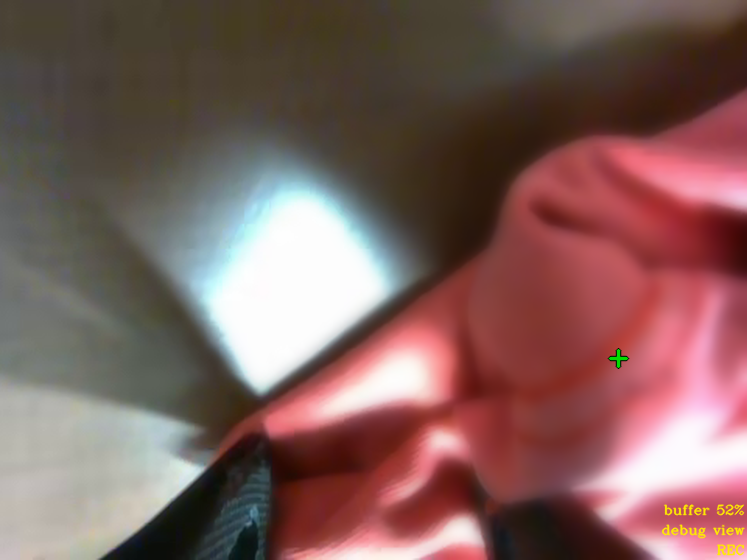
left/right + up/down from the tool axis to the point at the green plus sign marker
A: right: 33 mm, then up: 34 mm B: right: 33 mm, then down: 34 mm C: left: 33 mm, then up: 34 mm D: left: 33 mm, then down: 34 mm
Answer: A
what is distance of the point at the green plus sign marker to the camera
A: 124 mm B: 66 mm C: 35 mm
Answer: B
